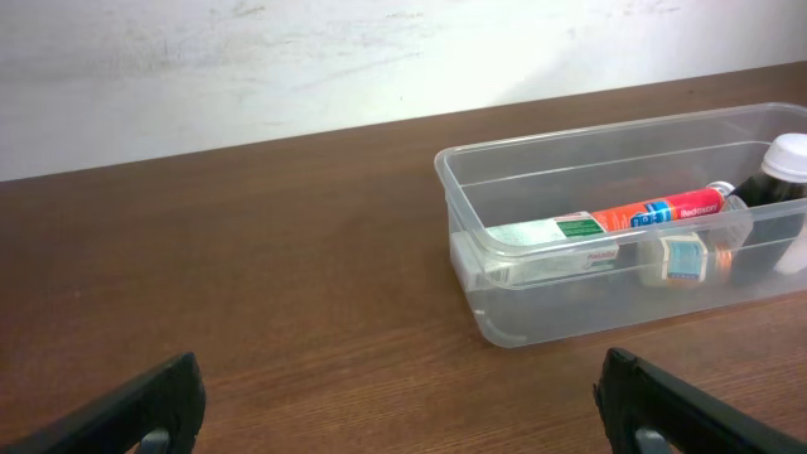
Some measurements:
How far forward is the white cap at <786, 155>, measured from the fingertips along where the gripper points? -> About 0.185 m.
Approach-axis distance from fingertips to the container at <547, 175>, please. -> About 0.258 m.
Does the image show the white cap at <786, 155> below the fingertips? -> No.
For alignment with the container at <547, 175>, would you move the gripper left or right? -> Right.
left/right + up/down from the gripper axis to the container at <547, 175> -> Right: 0.120 m, down: 0.040 m.
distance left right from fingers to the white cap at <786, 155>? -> Right: 0.246 m.
